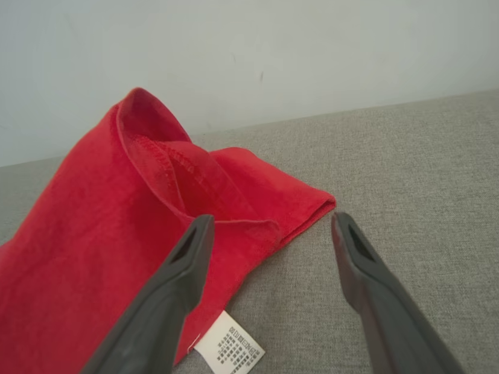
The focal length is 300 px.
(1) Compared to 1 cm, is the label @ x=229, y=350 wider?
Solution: Yes.
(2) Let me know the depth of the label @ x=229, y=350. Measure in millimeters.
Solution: 148 mm.
